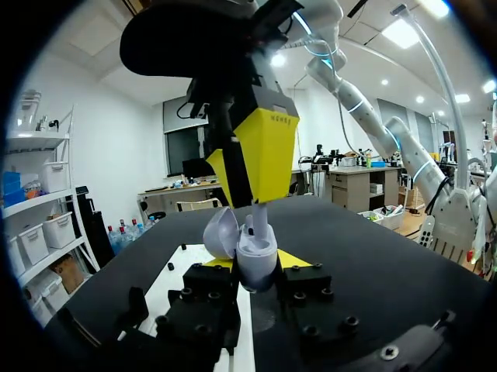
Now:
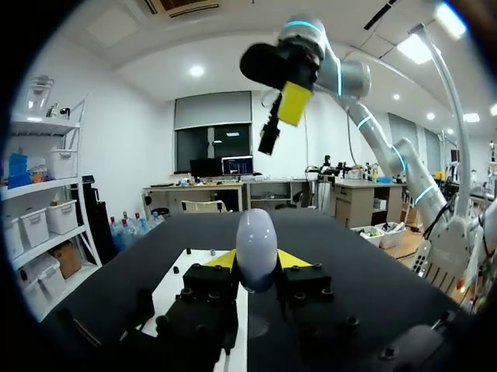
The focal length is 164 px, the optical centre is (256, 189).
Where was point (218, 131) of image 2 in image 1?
[208, 130]
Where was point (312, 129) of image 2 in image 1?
[301, 119]
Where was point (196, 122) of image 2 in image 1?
[186, 123]
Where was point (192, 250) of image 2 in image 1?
[188, 246]
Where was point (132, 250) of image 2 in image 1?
[126, 251]
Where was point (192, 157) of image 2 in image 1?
[184, 159]
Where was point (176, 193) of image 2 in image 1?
[171, 195]
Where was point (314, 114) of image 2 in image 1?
[301, 102]
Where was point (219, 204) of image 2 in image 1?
[215, 202]
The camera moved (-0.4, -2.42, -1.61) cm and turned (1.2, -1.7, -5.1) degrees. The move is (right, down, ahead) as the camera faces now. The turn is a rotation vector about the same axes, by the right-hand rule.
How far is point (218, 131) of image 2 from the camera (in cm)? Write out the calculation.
In image 1: (208, 130)
Lens distortion: too large to triangulate
Depth ~ 294.5 cm
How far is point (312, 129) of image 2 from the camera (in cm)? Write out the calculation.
In image 1: (301, 119)
Lens distortion: too large to triangulate
Depth ~ 268.5 cm
